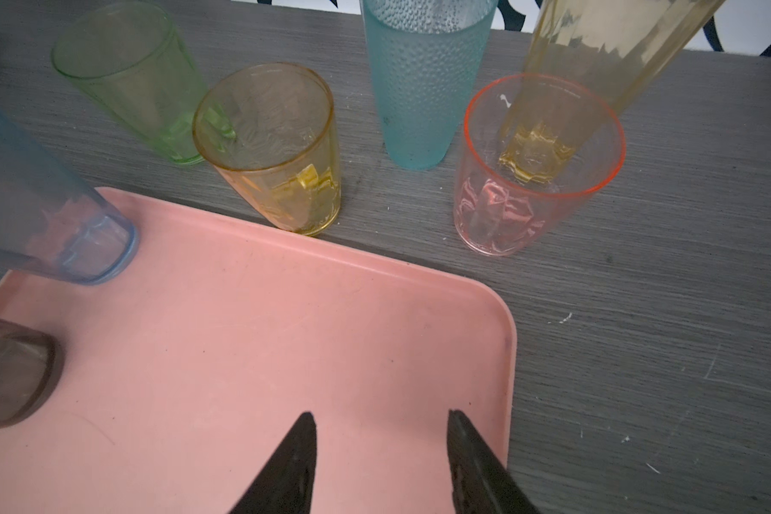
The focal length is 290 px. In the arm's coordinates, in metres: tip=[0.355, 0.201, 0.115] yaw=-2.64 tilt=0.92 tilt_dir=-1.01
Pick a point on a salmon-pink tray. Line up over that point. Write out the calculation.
Salmon-pink tray: at (250, 324)
Where the gripper would land: (394, 416)
Offset right in the image ≈ -0.104 m
Offset up in the image ≈ 0.057 m
Image right, in the arm's axes = (cos(yaw), sin(yaw)) = (cos(-2.64), sin(-2.64)) = (-0.877, -0.481)
Image up, in the arm's axes = (-sin(yaw), cos(yaw)) = (0.481, -0.877)
Move = offset right × image right + offset up × image up = -0.104 × (-0.877, -0.481) + 0.057 × (0.481, -0.877) = (0.119, 0.000) m
New position = tip + move = (0.355, 0.201) + (0.119, 0.000) = (0.474, 0.201) m
Distance to move = √(0.119² + 0.000²) = 0.119 m
Lined up already (within 0.02 m)? 0.119 ≥ 0.02, so no
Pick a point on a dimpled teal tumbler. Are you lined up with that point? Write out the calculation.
Dimpled teal tumbler: at (424, 36)
Where the gripper would land: (394, 416)
Offset right in the image ≈ 0.025 m
Offset up in the image ≈ 0.173 m
Image right, in the arm's axes = (cos(yaw), sin(yaw)) = (cos(-2.64), sin(-2.64)) = (-0.877, -0.481)
Image up, in the arm's axes = (-sin(yaw), cos(yaw)) = (0.481, -0.877)
Move = offset right × image right + offset up × image up = 0.025 × (-0.877, -0.481) + 0.173 × (0.481, -0.877) = (0.061, -0.164) m
New position = tip + move = (0.355, 0.201) + (0.061, -0.164) = (0.416, 0.037) m
Distance to move = √(0.061² + (-0.164)²) = 0.175 m
Lined up (within 0.02 m)? 0.175 ≥ 0.02, so no
